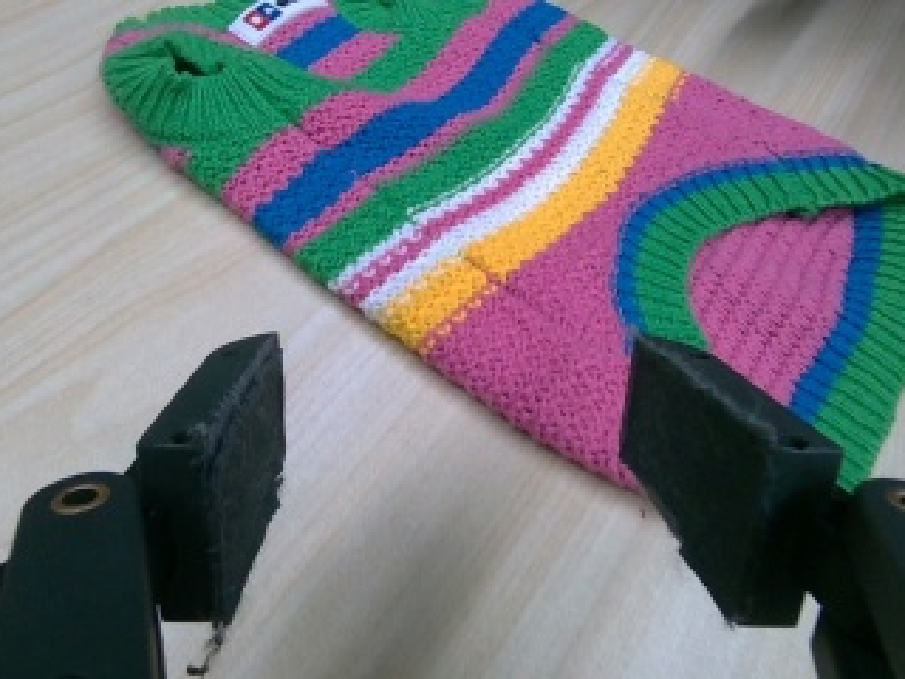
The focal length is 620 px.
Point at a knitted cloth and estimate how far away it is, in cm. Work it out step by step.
Location: (541, 199)
Endpoints: (121, 30), (902, 389)
Size in the image = √((902 − 121)² + (389 − 30)²) = 860 px
Actual size ≈ 26.7 cm
Distance from the camera = focal length × actual size ÷ size in the image = 620 × 26.7 ÷ 860 = 19.2 cm
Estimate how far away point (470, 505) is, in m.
0.143
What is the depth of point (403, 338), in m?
0.163
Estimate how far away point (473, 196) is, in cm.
19.0
